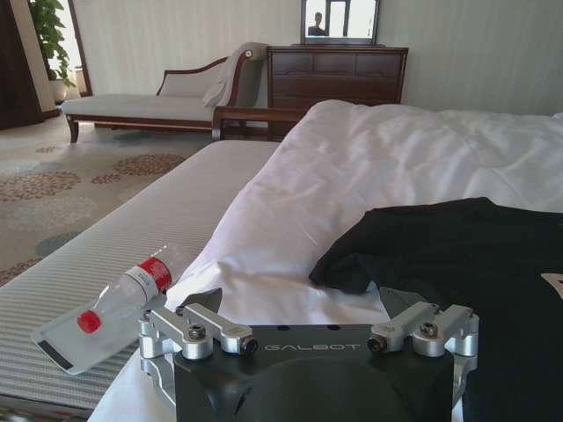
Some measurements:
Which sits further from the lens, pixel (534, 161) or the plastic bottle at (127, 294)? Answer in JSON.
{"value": "pixel (534, 161)"}
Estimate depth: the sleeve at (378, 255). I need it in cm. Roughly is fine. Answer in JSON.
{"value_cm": 41}
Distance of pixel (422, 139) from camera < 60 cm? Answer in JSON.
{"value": false}
